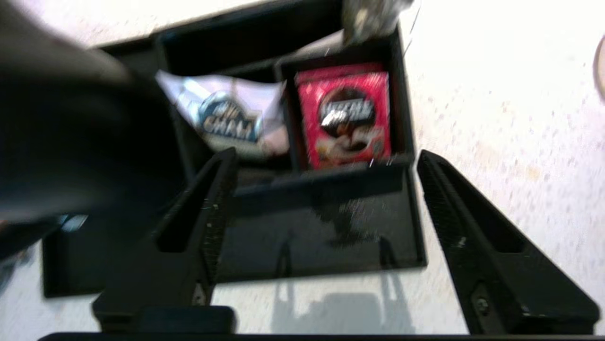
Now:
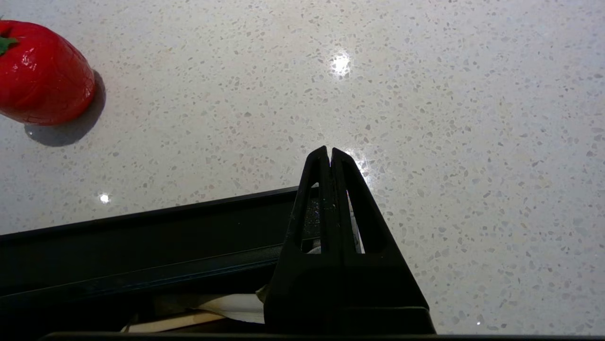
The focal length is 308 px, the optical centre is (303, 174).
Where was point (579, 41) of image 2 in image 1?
out of view
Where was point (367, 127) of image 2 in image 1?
out of view
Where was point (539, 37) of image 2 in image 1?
out of view
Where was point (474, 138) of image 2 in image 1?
out of view
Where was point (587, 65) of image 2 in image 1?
out of view
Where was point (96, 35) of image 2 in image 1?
out of view
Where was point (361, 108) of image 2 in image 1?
out of view
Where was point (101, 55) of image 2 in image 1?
out of view
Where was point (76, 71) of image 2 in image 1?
out of view
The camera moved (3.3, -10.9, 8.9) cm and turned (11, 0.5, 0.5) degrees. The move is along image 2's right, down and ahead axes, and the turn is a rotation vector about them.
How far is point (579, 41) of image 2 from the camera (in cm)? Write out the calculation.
Same point in image 1: out of view, so can't triangulate
Depth: about 20.9 cm
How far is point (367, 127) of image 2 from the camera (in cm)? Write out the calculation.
Same point in image 1: out of view, so can't triangulate
Depth: about 21.9 cm
